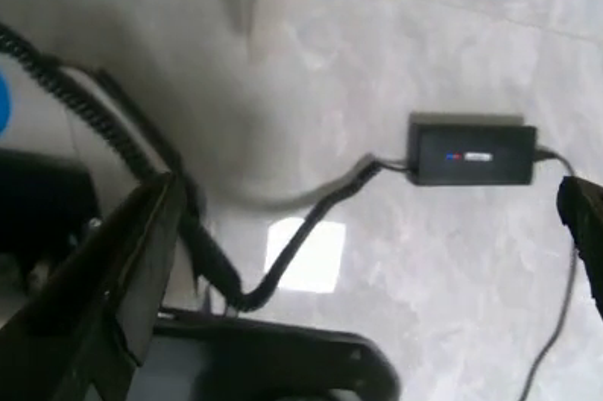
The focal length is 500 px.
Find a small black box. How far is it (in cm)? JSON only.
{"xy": [459, 154], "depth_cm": 76.6}
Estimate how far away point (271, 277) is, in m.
0.81
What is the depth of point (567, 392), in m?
0.97
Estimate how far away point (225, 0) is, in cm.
71.8
